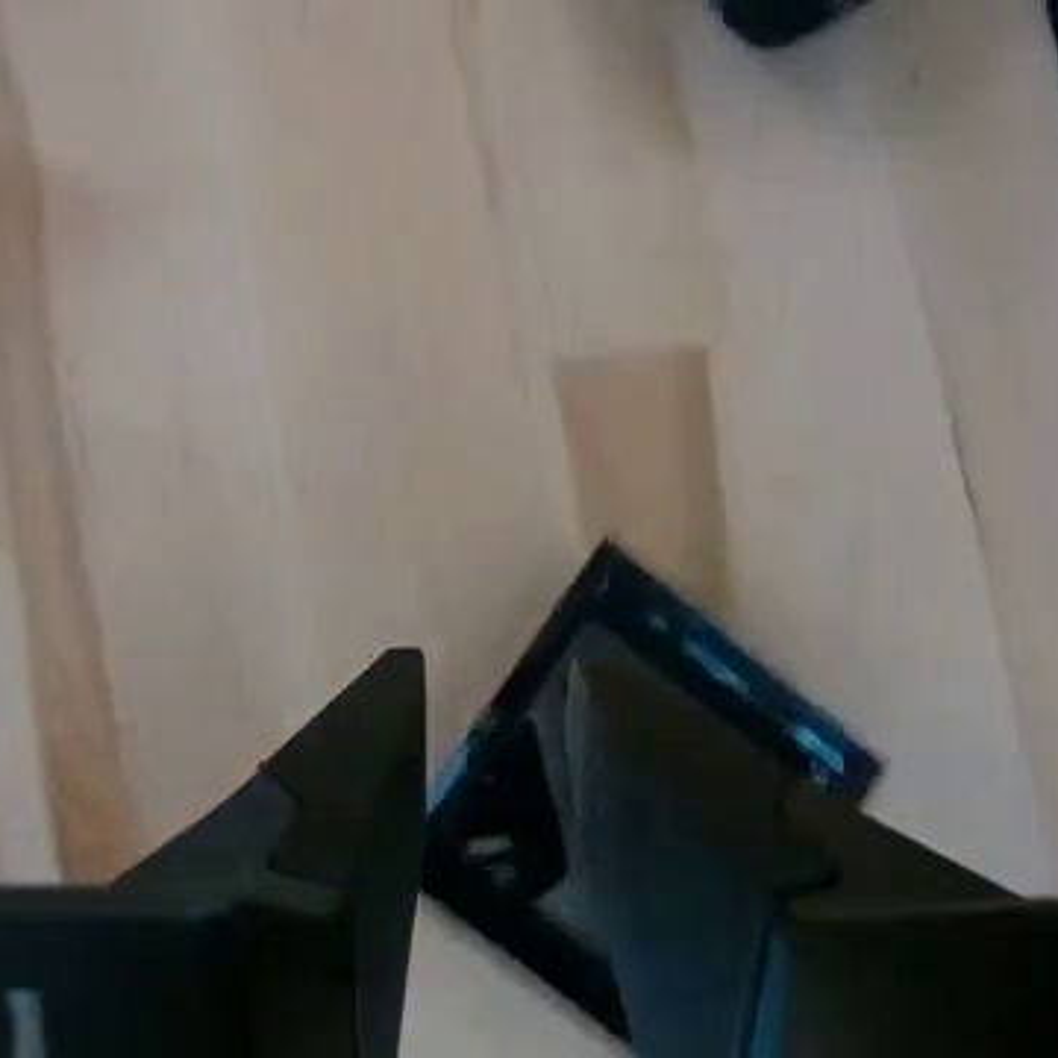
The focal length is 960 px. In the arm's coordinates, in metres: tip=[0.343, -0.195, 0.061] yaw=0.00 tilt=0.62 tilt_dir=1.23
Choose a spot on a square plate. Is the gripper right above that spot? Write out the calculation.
Square plate: at (659, 768)
Going straight down, the gripper lands at: (416, 721)
Offset right in the image: about 0.001 m
Offset up in the image: about -0.008 m
Image right, in the arm's axes = (cos(yaw), sin(yaw)) = (cos(0.00), sin(0.00)) = (1.000, 0.000)
Image up, in the arm's axes = (-sin(yaw), cos(yaw)) = (0.000, 1.000)
Move = offset right * image right + offset up * image up = 0.001 * (1.000, 0.000) + (-0.008) * (0.000, 1.000) = (0.001, -0.008) m
Goal = tip + move = (0.343, -0.195) + (0.001, -0.008) = (0.344, -0.203) m
Distance to move = sqrt(0.001^2 + (-0.008)^2) = 0.008 m
Lined up (within 0.02 m)? 0.008 < 0.02, so yes
